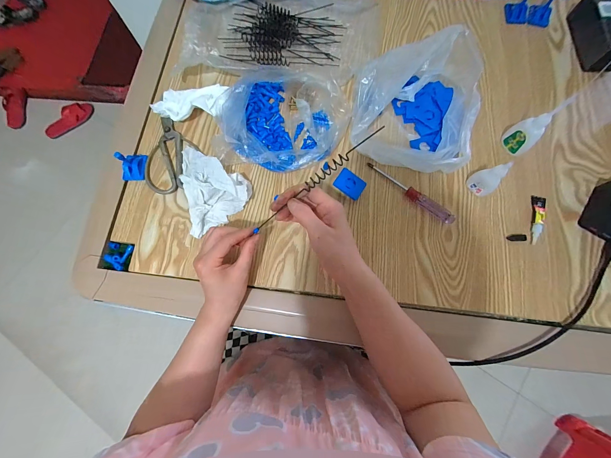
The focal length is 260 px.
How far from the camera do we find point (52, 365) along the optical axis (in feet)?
3.956

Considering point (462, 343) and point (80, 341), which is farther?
point (80, 341)

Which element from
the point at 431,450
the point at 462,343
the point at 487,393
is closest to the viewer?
the point at 431,450

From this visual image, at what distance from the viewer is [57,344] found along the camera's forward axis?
4.107ft

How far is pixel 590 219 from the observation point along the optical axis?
0.387 metres

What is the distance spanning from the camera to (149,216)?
413mm

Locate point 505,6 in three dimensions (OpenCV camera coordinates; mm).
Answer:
(383, -427, 505)

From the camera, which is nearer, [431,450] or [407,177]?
[431,450]

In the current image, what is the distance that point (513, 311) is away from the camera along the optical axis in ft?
1.196

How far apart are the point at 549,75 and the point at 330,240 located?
0.519 m

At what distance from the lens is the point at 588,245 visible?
0.381 meters

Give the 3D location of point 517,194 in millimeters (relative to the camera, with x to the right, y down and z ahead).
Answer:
(327, -53, 406)

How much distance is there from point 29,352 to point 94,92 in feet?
4.804

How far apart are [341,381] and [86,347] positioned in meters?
1.456

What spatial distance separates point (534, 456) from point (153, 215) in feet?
4.668

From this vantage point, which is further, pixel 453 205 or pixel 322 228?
pixel 453 205

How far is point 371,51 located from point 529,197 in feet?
1.198

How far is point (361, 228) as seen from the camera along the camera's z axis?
1.313ft

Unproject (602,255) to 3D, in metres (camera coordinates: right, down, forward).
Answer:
(0.419, 0.037, 0.372)

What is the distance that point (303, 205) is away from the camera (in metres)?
0.298

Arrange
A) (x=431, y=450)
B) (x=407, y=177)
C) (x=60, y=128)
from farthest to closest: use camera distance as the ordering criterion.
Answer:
(x=60, y=128), (x=407, y=177), (x=431, y=450)

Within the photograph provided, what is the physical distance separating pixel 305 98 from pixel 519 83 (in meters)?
0.376

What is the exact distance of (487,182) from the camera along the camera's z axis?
0.376 m
